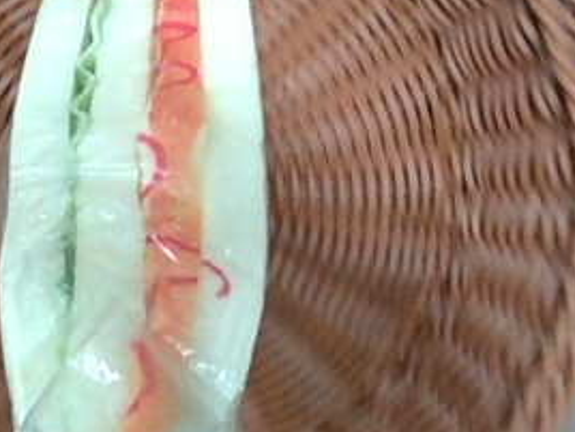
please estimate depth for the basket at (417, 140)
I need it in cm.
28.8 cm.
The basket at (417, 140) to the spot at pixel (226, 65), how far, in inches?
5.2 in.
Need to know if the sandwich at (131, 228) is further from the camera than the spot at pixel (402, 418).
No.
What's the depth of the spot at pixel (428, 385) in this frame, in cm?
29.5 cm.
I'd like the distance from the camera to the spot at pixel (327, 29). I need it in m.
0.280 m.
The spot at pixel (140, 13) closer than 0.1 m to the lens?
No.
